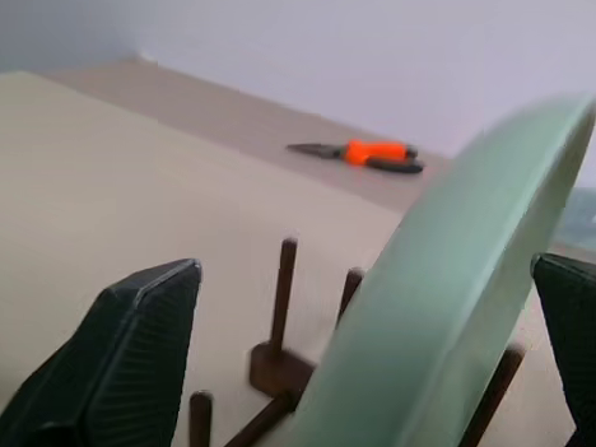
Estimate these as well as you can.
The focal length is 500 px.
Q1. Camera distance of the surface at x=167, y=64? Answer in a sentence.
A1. Along the camera's viewing axis, the surface at x=167, y=64 is 816 millimeters out.

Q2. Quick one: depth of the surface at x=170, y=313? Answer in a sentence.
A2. The camera depth at the surface at x=170, y=313 is 84 millimeters.

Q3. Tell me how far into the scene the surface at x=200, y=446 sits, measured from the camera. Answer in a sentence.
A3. The distance from the camera to the surface at x=200, y=446 is 158 millimeters.

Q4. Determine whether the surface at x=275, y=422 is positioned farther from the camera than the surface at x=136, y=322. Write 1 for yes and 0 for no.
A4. 1

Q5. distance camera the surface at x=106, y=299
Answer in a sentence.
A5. Along the camera's viewing axis, the surface at x=106, y=299 is 73 millimeters out.

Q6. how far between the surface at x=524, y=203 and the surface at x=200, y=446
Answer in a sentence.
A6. The surface at x=200, y=446 lies at a distance from the surface at x=524, y=203 of about 124 millimeters.

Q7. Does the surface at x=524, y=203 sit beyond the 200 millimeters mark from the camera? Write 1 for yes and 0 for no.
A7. 0

